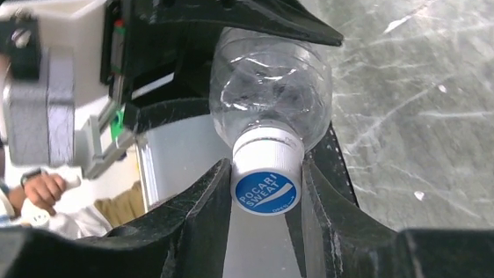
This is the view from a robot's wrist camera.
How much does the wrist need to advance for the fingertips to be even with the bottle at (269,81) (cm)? Close to 4.6 cm.
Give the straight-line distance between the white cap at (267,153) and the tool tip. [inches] It measures 0.6 in.
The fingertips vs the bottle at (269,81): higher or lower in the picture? The fingertips are lower in the picture.
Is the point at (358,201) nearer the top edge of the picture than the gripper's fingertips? No.
